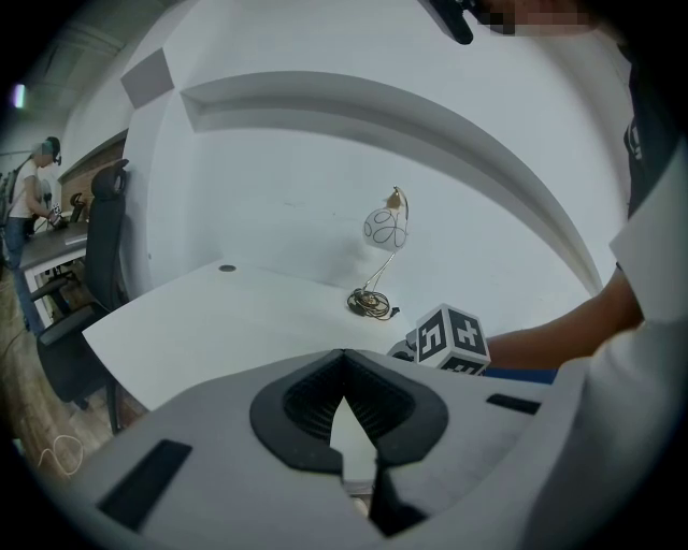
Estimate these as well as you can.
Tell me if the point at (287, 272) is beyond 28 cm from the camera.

Yes.

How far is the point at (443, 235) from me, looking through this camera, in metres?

Depth: 0.612 m.

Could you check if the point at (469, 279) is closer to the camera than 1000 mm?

Yes.

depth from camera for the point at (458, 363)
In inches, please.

It's about 5.1 in away.

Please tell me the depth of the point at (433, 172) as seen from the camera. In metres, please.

The point at (433, 172) sits about 0.530 m away.

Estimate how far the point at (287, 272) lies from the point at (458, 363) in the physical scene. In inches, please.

Roughly 26.5 in in a straight line.

